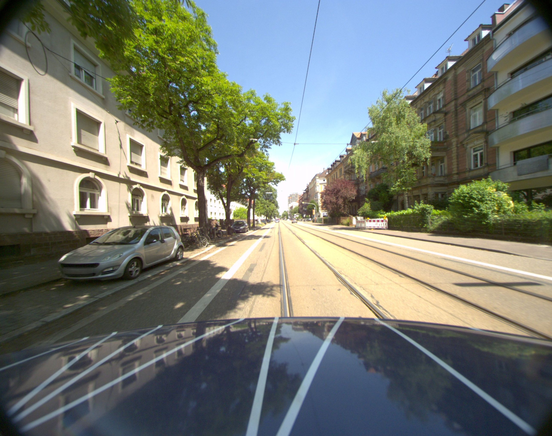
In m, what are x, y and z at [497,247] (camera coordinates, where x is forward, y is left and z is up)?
(9.12, -10.37, -1.30)

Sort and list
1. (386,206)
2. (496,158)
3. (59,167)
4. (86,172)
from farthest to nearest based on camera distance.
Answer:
1. (386,206)
2. (496,158)
3. (86,172)
4. (59,167)

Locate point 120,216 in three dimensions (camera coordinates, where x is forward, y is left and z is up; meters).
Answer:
(10.98, 8.85, 0.20)

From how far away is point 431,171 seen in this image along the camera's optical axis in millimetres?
19298

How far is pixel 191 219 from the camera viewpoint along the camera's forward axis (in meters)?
19.9

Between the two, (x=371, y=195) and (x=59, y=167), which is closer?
(x=59, y=167)

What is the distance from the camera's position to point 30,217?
693 centimetres

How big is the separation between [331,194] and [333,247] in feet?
88.0

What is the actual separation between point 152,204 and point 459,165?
87.6ft

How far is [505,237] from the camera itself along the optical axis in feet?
32.2

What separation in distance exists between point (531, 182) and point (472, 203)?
5671 millimetres

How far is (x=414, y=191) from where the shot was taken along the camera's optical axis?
21.5 metres

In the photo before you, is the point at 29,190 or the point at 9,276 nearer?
the point at 9,276

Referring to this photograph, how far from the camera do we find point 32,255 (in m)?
6.97

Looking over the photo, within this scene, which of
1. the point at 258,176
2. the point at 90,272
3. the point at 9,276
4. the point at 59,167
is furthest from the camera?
the point at 258,176

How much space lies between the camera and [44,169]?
7452 mm

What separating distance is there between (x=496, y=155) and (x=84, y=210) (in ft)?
89.5

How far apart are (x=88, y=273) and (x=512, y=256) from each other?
14.0 m

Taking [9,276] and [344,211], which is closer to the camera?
[9,276]

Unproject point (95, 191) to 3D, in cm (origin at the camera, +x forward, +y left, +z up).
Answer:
(970, 910, 144)

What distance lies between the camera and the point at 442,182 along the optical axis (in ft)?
63.2

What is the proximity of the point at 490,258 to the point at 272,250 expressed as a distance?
908 cm

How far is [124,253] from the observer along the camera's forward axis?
209 inches
